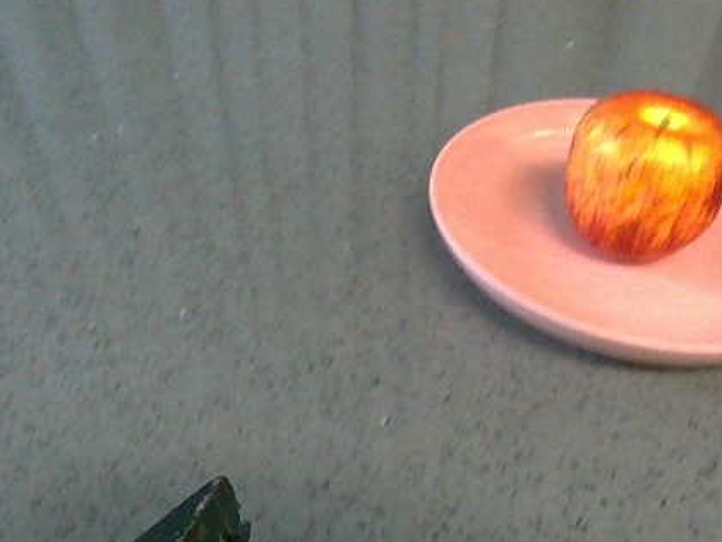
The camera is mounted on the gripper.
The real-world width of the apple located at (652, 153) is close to 67 mm.
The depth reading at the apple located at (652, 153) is 269 mm.
